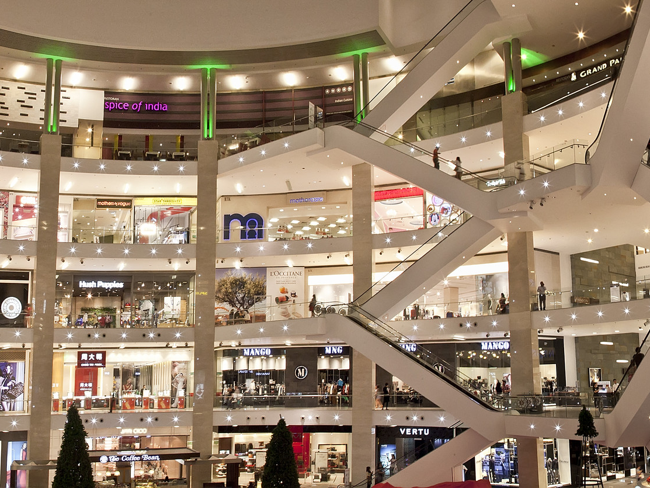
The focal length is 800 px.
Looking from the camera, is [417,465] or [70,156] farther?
[70,156]

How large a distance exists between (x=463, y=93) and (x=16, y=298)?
725 inches

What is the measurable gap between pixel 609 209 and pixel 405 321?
24.7 feet

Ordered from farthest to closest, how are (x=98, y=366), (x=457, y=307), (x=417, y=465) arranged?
1. (x=98, y=366)
2. (x=457, y=307)
3. (x=417, y=465)

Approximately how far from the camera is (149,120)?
32.3 metres

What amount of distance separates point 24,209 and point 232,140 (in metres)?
9.05

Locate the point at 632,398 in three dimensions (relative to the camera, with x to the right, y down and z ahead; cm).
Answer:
(639, 321, 1623)

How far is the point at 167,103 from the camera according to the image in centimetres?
3233

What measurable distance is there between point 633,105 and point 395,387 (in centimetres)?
1358

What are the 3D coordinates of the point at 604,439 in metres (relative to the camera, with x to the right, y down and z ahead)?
(6.27, 4.39, 17.60)

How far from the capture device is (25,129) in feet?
102

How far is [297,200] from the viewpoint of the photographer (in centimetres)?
3200

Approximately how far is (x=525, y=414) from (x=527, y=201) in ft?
17.4

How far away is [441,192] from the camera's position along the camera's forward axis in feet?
72.7

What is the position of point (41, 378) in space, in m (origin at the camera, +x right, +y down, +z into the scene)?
(-8.98, 4.28, 26.41)

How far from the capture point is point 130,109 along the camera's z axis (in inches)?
1276

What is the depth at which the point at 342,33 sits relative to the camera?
2668 cm

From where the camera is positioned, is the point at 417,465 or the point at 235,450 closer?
the point at 417,465

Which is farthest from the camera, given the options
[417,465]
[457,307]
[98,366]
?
[98,366]

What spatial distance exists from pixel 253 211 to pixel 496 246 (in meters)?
9.80

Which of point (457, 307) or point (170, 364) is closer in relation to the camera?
point (457, 307)

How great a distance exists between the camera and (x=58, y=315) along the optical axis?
1133 inches

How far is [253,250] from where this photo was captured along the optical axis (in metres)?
28.0
